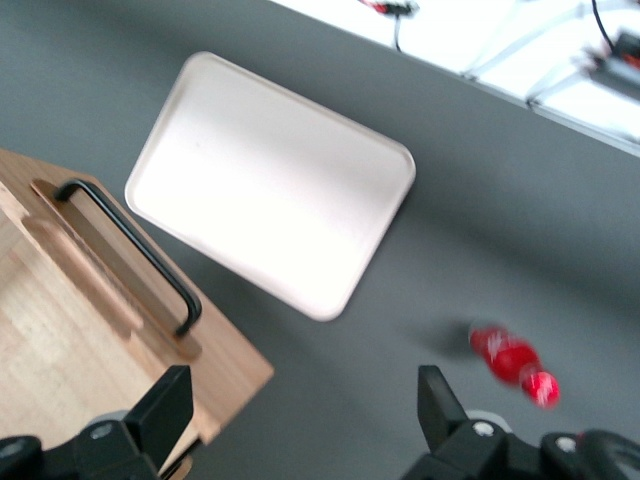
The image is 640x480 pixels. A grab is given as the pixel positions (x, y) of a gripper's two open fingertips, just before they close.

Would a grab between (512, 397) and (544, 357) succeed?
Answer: Yes

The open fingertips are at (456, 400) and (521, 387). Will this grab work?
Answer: No

